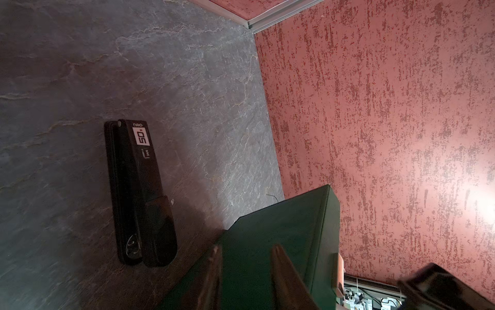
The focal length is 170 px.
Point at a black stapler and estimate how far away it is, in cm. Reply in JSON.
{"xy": [145, 230], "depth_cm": 17.0}
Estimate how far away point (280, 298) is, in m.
0.073
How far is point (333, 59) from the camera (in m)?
0.532
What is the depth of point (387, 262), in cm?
68.1
